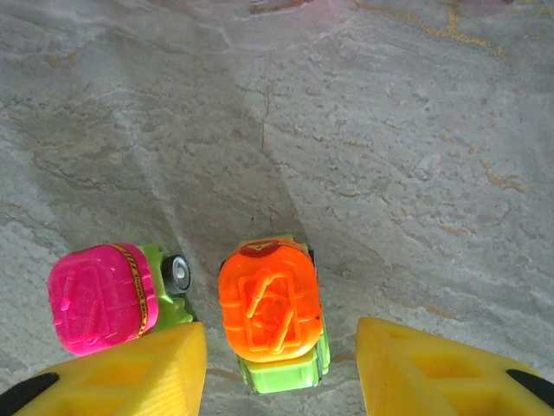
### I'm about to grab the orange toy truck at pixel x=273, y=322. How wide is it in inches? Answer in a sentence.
The span of the orange toy truck at pixel x=273, y=322 from edge to edge is 1 in.

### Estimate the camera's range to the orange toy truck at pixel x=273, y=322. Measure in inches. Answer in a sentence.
From where the picture was taken, the orange toy truck at pixel x=273, y=322 is about 3 in away.

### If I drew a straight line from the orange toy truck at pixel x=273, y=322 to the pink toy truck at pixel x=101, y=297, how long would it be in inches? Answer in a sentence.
The distance of the orange toy truck at pixel x=273, y=322 from the pink toy truck at pixel x=101, y=297 is about 2 in.

